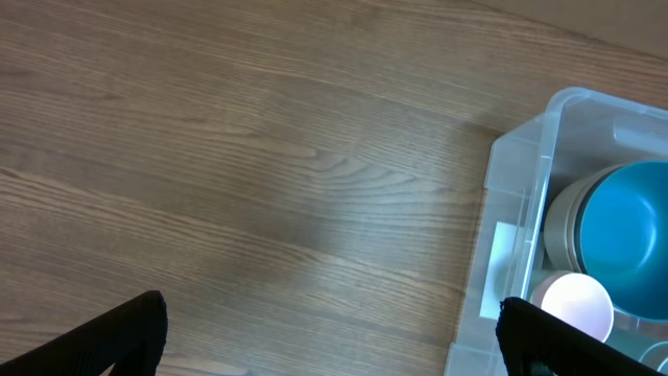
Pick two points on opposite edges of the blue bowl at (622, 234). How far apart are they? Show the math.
Real size ≈ 16.0 cm
Edge pixels: (621, 168), (621, 309)
Apparent size = 309 - 168 = 141 px
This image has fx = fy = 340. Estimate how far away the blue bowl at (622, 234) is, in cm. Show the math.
Distance = focal length * real size / apparent size = 340 * 16.0 / 141 = 38.6 cm
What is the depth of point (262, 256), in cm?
42.3
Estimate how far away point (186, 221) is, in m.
0.419
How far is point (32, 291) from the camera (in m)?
0.403
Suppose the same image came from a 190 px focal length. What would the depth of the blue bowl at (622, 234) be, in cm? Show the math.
Distance = focal length * real size / apparent size = 190 * 16.0 / 141 = 21.6 cm
